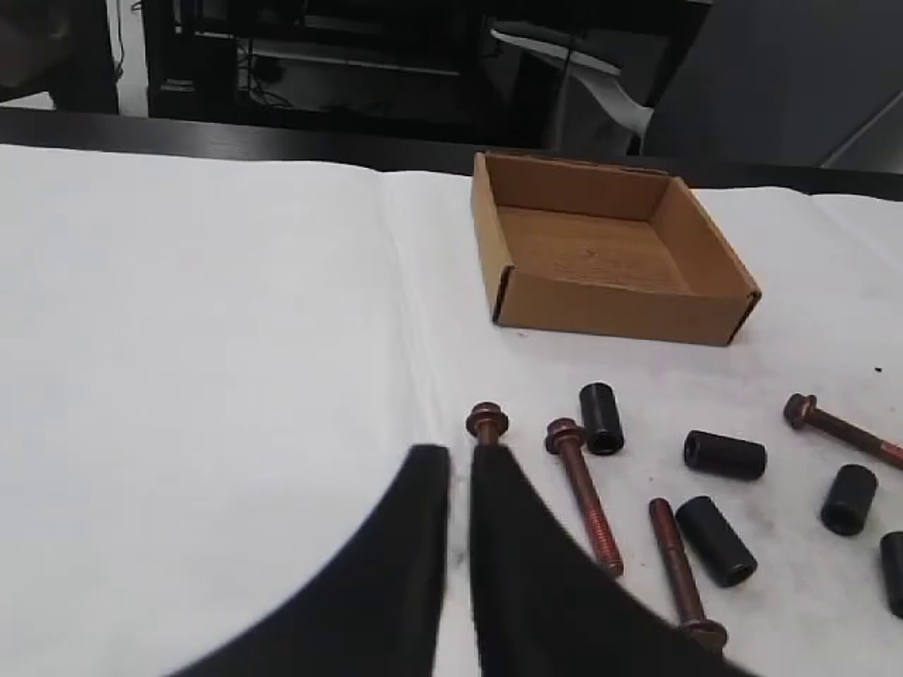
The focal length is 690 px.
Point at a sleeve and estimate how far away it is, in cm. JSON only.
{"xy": [598, 418], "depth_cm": 32.9}
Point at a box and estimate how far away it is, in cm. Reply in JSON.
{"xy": [620, 303], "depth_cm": 39.3}
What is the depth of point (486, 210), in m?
0.44
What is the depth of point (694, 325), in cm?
40.7
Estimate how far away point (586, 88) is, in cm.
130.7
